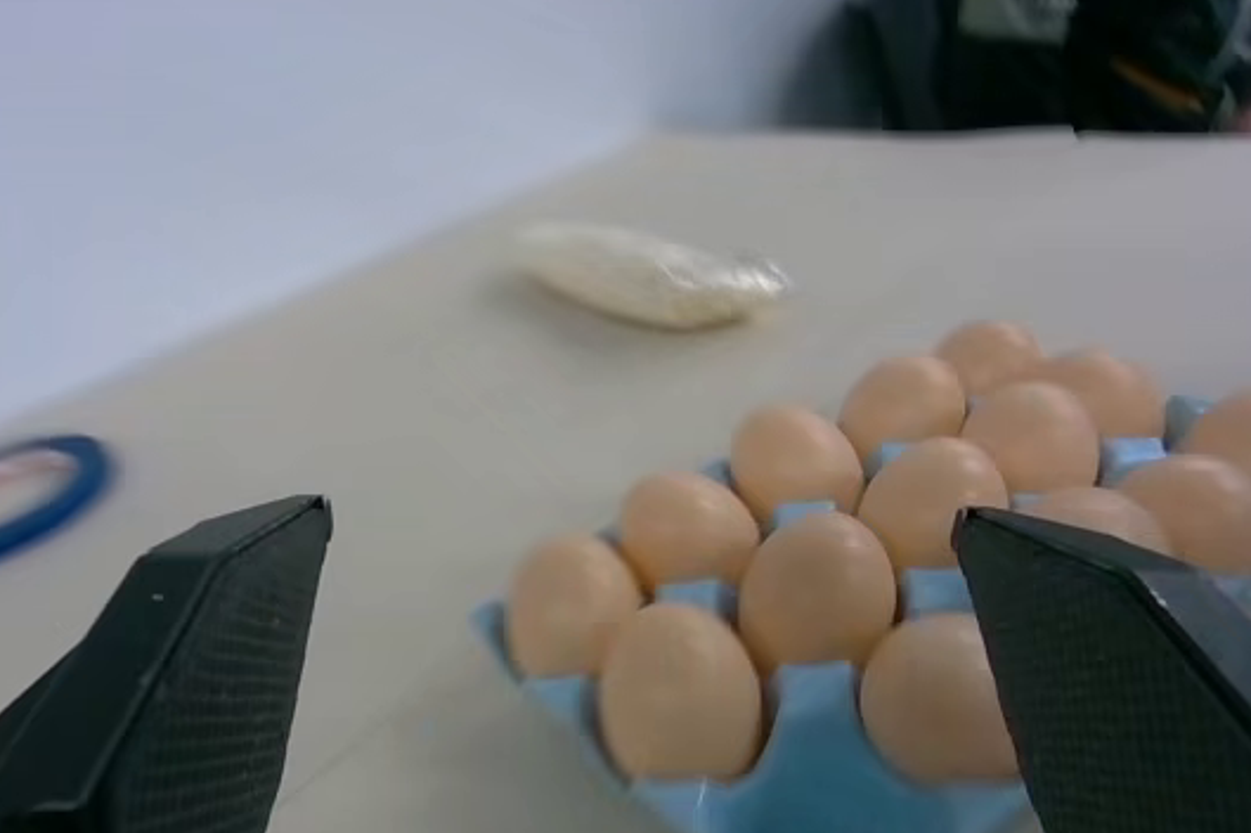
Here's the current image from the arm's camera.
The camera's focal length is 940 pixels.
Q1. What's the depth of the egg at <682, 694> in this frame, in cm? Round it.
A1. 22

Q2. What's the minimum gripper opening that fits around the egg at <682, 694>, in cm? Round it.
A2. 4

